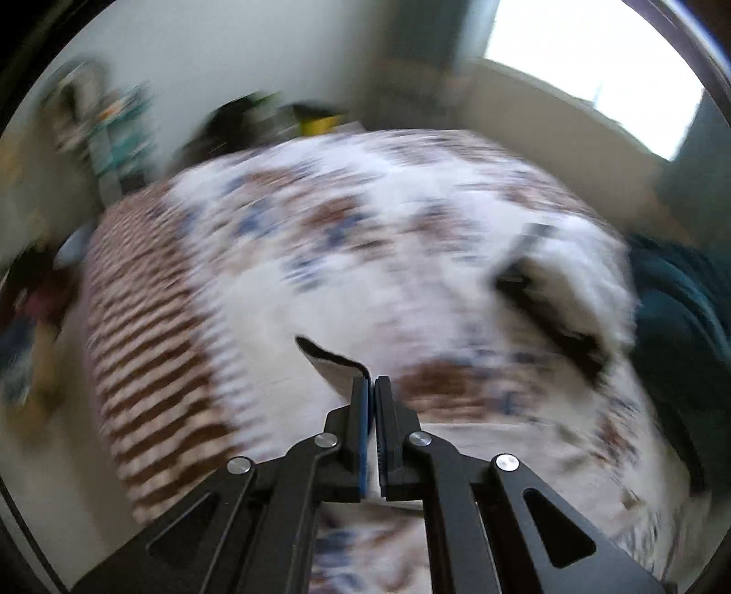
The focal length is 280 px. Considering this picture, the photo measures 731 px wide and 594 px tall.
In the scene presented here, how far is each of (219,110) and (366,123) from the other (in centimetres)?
121.6

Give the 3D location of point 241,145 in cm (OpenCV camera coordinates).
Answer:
(-72.7, -89.8, 123.5)

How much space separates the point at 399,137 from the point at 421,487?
978 millimetres

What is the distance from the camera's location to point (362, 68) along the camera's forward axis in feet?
5.360

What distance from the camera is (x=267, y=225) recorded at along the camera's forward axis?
42.6 cm

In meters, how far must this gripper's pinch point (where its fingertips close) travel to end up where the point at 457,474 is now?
0.073

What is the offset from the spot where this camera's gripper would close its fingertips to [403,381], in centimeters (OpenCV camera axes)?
(3.6, 5.2, 18.6)

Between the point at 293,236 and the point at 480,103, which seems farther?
the point at 480,103

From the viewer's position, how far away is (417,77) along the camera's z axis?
147.7 centimetres

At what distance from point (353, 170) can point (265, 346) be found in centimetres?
46.5

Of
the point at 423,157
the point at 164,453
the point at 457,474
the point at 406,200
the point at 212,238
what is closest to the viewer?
the point at 457,474

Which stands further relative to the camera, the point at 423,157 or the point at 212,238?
the point at 423,157

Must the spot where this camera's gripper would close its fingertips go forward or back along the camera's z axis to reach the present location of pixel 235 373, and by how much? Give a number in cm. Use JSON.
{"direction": "forward", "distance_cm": 14.2}

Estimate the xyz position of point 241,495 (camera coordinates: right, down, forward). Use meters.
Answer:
(-0.033, 0.048, 0.053)

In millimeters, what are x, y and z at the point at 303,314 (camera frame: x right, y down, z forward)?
(-86, 9, 337)

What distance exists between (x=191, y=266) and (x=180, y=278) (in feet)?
0.080

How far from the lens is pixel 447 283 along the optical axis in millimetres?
423

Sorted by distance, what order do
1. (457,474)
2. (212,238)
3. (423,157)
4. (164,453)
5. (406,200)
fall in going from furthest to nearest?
(423,157), (406,200), (212,238), (164,453), (457,474)

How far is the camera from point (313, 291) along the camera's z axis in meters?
0.360

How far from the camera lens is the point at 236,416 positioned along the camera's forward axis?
24.7cm

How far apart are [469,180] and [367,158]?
11.41 inches

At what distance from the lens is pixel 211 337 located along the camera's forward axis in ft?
0.942

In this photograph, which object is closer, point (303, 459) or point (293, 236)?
point (303, 459)

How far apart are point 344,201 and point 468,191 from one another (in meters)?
0.344

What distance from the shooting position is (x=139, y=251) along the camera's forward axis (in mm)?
358

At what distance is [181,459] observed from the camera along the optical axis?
20.3 centimetres

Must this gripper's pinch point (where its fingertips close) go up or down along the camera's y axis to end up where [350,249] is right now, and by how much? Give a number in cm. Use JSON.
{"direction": "up", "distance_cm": 12.3}
